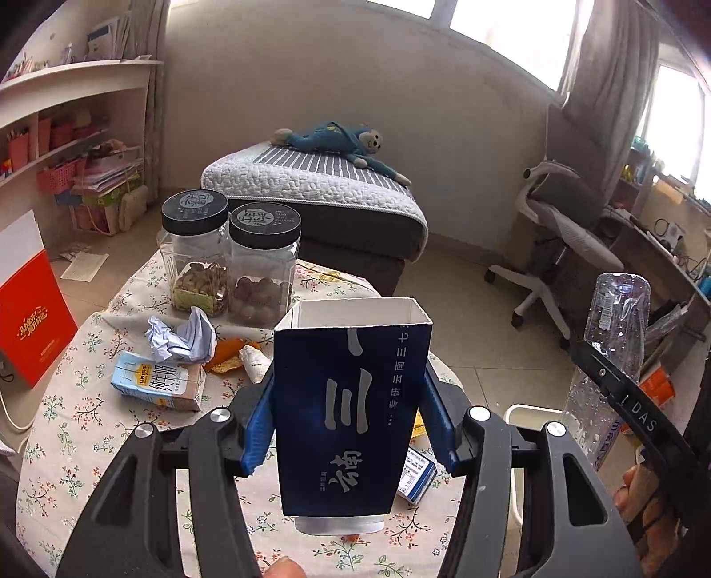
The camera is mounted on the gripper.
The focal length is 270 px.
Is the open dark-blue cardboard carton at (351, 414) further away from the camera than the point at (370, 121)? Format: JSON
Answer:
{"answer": false}
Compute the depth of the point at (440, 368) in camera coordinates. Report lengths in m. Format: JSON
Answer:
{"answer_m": 0.411}
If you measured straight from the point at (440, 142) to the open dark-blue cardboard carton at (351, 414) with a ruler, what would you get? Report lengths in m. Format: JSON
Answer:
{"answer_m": 1.243}
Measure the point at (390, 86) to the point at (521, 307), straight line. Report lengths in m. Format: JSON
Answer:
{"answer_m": 1.074}
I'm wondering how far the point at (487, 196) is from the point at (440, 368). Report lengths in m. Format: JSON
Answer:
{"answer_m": 1.125}
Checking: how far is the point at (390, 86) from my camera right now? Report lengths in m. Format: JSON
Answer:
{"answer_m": 0.877}
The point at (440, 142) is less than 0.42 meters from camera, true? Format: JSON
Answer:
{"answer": false}
